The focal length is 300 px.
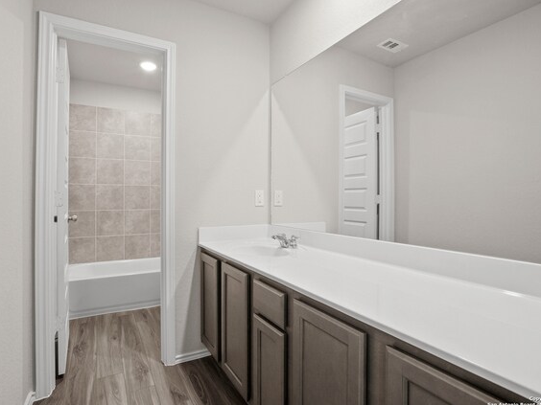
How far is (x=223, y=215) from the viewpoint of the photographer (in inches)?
84.4

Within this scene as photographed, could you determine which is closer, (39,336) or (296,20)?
(39,336)

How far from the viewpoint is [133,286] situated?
2967 millimetres

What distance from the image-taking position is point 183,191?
78.8 inches

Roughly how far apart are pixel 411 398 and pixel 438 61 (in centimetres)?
116

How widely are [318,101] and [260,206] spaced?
866 millimetres

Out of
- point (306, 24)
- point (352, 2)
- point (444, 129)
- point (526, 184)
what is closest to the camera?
point (526, 184)

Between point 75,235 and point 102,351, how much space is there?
65.3 inches

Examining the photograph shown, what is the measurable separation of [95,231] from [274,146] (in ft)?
7.98

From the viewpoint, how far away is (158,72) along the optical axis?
319 cm

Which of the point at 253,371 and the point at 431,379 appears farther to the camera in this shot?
the point at 253,371

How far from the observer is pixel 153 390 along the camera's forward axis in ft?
5.57

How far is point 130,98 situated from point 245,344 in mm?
3325

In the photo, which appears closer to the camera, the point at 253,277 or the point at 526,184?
the point at 526,184

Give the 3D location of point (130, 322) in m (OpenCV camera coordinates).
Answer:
(-1.25, 1.08, 2.67)

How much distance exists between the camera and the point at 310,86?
77.2 inches

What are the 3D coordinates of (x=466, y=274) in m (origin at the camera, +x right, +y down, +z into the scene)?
(0.69, 0.25, 1.08)

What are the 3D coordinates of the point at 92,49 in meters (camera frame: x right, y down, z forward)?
(-1.58, -1.36, 2.63)

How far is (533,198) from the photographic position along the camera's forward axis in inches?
36.6

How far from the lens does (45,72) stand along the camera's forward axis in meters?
1.62

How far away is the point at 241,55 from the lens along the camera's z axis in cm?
222

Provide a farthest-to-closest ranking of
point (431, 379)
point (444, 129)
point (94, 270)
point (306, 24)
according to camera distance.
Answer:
point (94, 270) → point (306, 24) → point (444, 129) → point (431, 379)

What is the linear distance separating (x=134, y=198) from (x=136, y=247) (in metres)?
0.59
